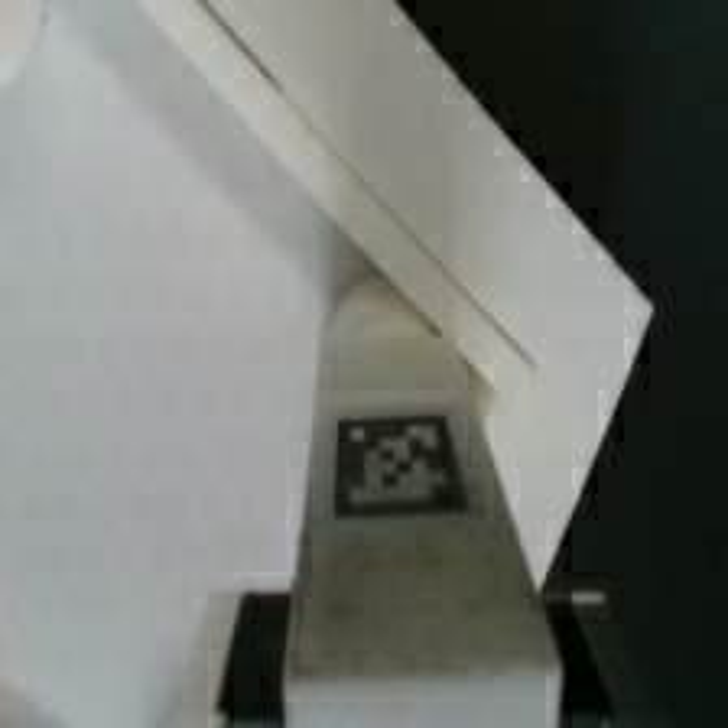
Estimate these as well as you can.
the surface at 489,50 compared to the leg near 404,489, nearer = The leg near 404,489.
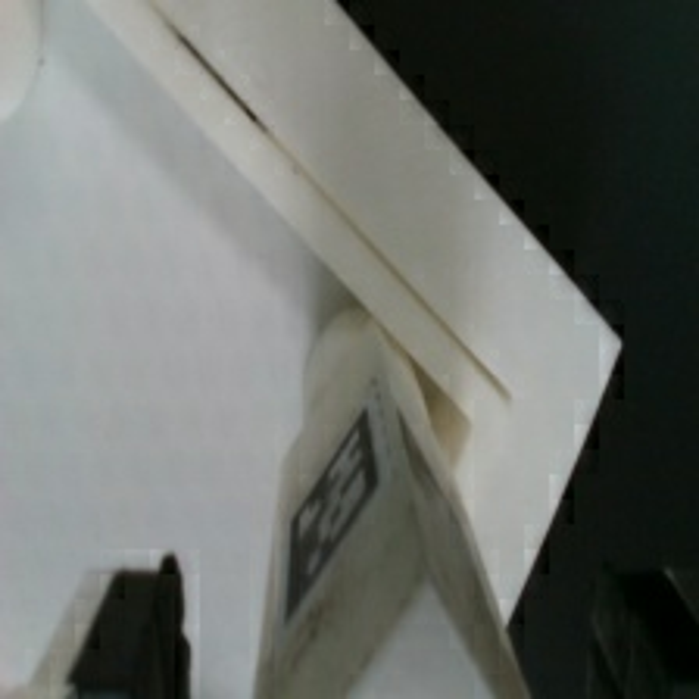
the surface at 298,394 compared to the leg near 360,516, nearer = The leg near 360,516.
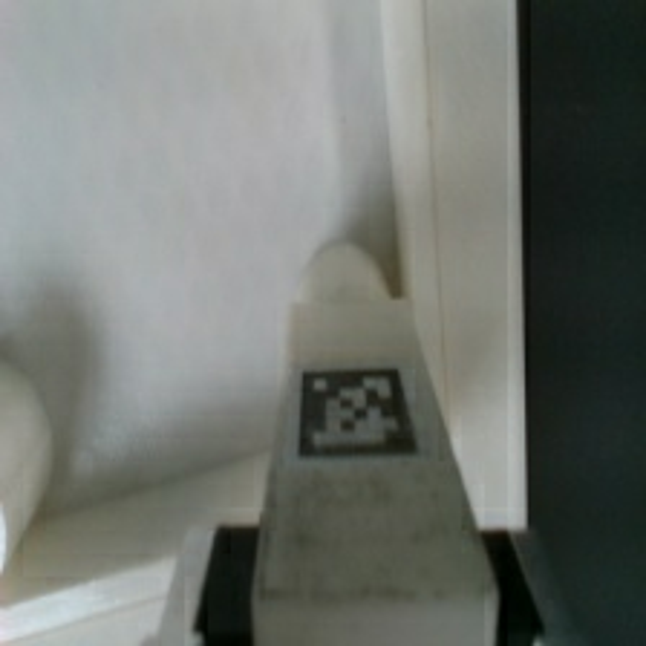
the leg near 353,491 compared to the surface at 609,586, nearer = The leg near 353,491.
